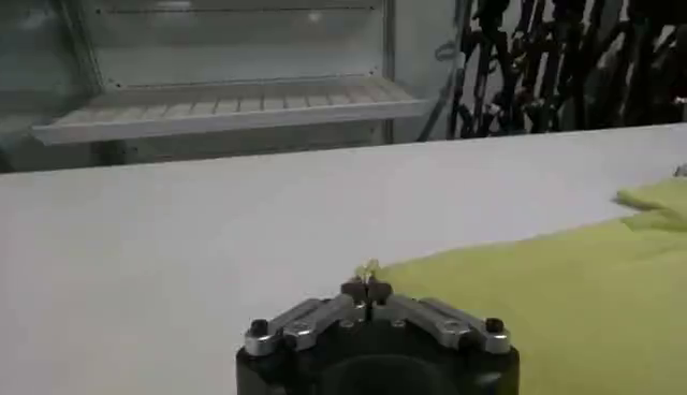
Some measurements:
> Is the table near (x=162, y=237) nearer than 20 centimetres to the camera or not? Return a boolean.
false
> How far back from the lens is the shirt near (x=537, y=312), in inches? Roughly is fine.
8 inches
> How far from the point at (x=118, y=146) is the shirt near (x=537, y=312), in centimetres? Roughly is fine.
124 centimetres
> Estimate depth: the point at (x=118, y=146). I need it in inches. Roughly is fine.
43 inches
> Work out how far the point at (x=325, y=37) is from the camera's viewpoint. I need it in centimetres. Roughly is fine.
113 centimetres
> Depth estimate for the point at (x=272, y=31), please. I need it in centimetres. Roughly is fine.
109 centimetres
